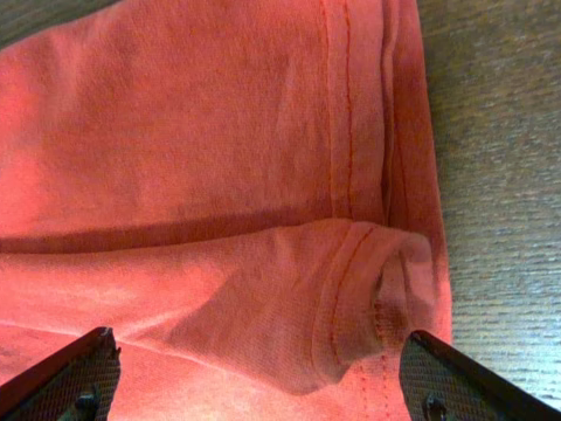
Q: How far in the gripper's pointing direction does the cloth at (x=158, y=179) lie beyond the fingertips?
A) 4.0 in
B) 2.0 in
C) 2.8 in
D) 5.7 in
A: B)
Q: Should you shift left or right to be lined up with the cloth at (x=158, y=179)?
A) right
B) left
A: B)
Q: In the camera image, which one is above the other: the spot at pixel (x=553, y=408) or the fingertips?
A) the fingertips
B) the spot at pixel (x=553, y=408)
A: A)
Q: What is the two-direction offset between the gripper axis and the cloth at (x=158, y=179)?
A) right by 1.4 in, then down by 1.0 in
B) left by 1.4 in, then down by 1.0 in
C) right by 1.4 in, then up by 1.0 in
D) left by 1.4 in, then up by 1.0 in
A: D)
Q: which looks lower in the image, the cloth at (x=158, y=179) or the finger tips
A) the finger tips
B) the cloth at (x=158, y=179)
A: A)
